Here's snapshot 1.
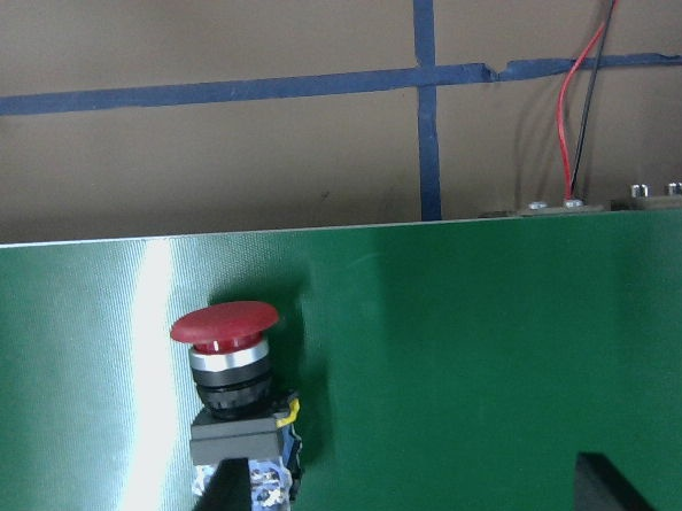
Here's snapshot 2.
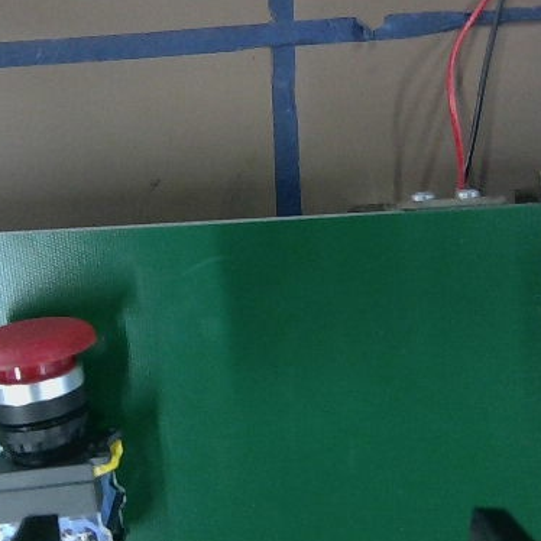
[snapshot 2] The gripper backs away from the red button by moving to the right.
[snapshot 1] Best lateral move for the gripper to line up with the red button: left.
